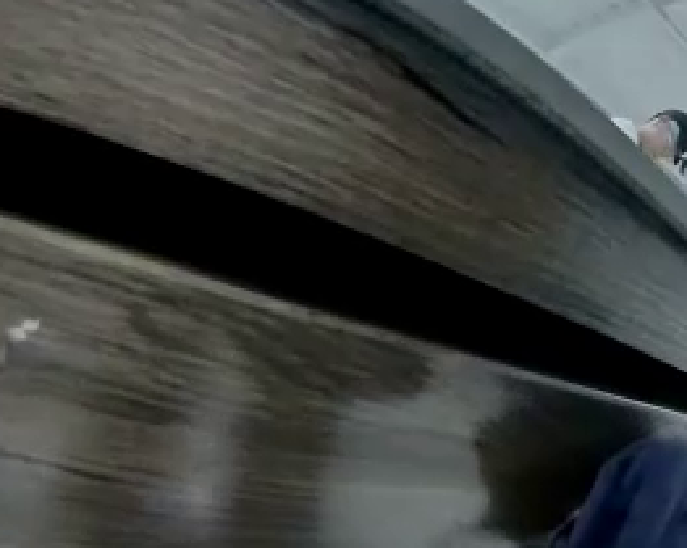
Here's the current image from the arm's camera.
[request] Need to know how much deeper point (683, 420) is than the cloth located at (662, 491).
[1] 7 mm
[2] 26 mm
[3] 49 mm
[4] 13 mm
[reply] 3
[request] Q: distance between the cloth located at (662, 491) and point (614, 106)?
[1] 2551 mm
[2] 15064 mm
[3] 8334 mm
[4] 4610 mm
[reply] 4
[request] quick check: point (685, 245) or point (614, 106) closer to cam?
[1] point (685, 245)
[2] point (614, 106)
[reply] 1
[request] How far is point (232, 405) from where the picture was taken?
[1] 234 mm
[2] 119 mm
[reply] 2
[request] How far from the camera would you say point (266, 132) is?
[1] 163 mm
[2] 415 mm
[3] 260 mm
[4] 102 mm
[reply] 4
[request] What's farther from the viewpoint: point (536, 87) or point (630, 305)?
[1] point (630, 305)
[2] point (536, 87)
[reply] 1
